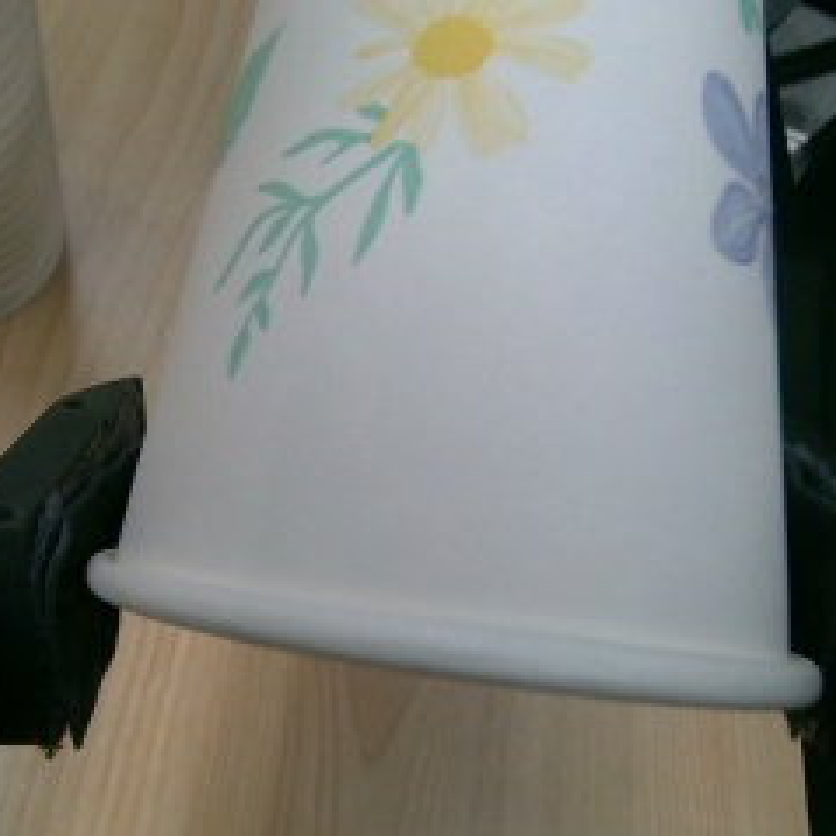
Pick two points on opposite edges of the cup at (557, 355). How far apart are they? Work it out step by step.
Real size: about 6.0 cm
Edges: (169, 355), (774, 355)
Size in the image = 774 - 169 = 605 px
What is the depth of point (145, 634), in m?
0.191
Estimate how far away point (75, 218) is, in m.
0.235
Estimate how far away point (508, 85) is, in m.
0.068
